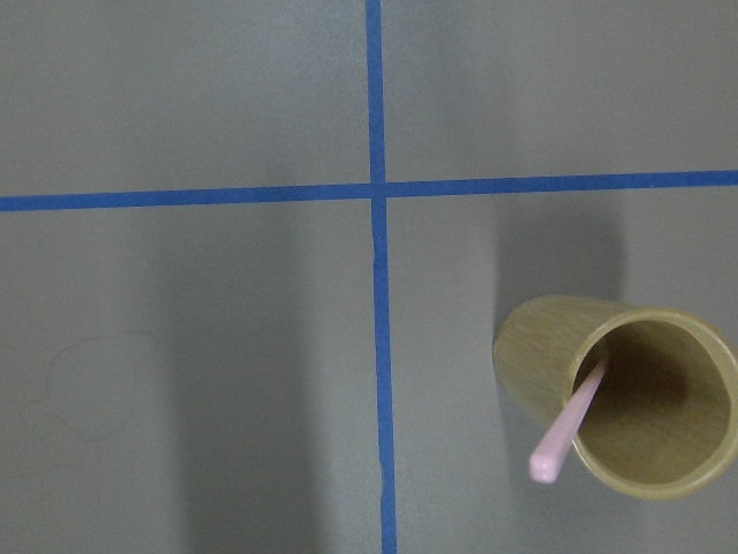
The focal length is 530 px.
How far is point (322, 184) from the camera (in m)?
0.353
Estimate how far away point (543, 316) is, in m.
0.294
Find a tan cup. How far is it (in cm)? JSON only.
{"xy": [657, 438], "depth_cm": 26.7}
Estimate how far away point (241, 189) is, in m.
0.354
